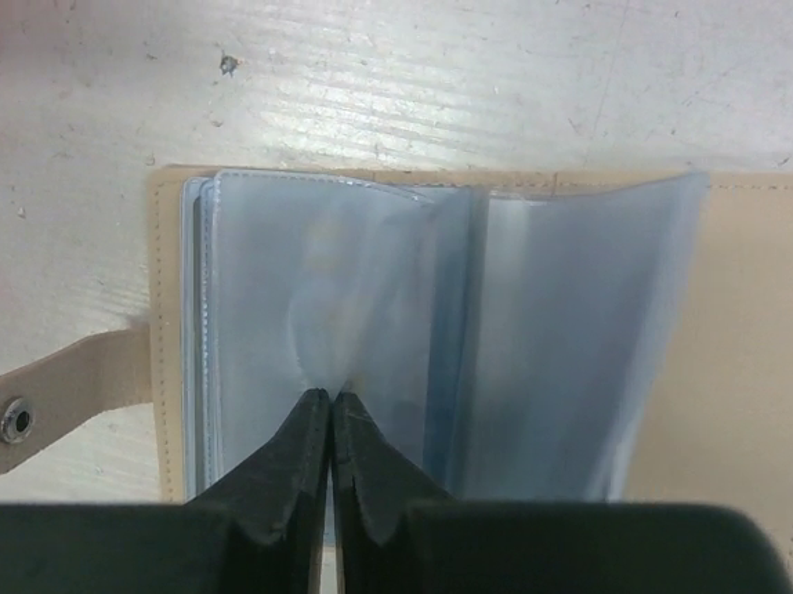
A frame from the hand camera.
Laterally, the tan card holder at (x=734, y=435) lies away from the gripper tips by 10.3 centimetres right.
